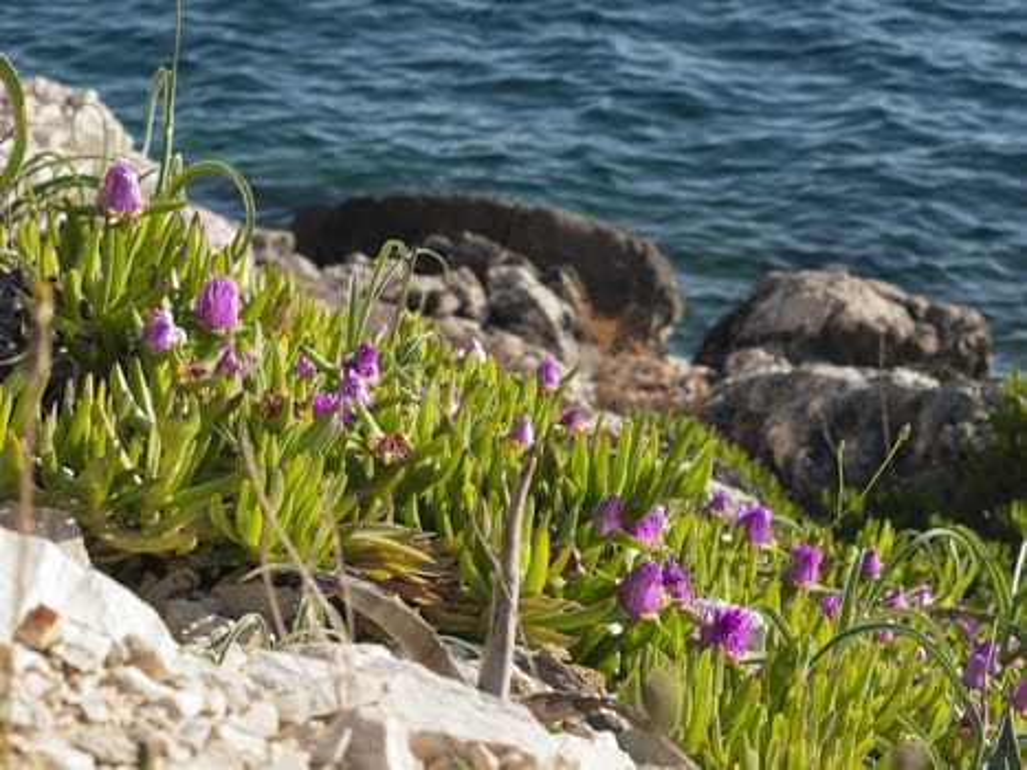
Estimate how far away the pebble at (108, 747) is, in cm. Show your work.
Edge pixels: (72, 744), (138, 749)
True span ~ 7.1 cm
Span in the image = sqrt((138 - 72)**2 + (749 - 744)**2) = 66 px
Focal length ~ 1670 px
Distance = focal length * true span / span in the image = 1670 * 7.1 / 66 = 179.7 cm
